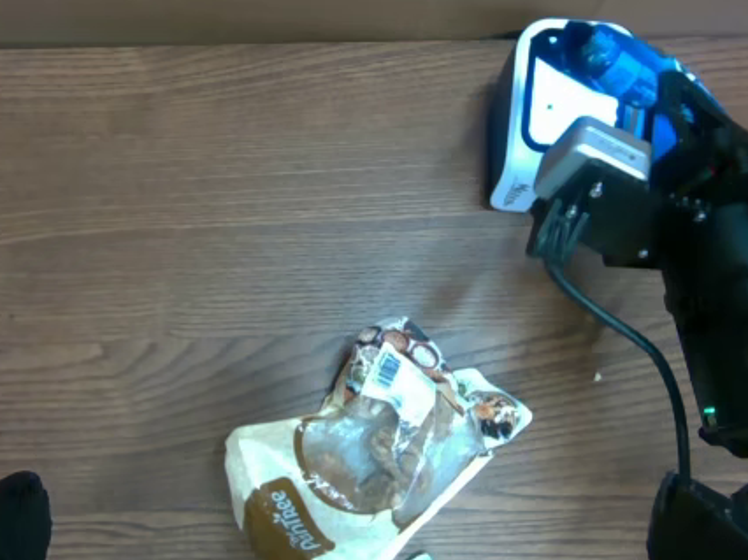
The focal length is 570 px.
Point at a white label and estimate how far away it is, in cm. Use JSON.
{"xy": [399, 383], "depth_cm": 38.4}
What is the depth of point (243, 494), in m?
0.370
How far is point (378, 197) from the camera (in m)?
0.462
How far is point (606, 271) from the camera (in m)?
0.457
